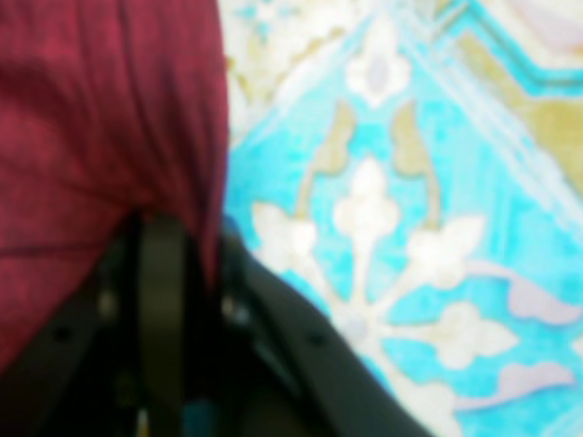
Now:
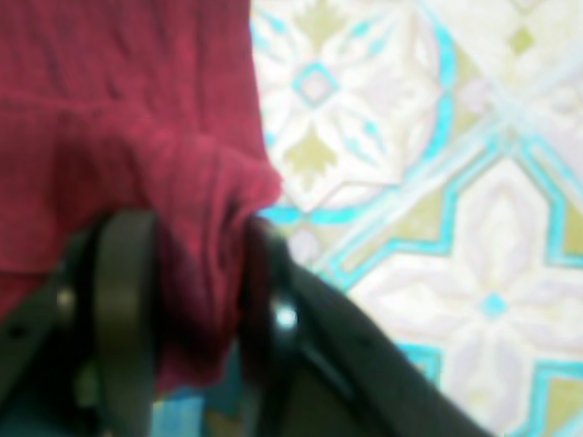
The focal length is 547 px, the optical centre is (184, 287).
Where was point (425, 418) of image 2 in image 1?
on the gripper
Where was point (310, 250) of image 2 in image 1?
out of view
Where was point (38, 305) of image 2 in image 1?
on the gripper
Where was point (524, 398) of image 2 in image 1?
out of view
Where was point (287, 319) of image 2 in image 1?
on the gripper
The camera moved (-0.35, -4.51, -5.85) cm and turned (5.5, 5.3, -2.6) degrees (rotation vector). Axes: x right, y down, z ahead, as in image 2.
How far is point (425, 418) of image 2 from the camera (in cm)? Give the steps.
Same point in image 1: it moves with the camera, so can't triangulate
Depth by eye: about 6.6 cm
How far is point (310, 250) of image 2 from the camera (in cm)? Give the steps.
Same point in image 1: out of view, so can't triangulate
Depth by eye: about 17.3 cm
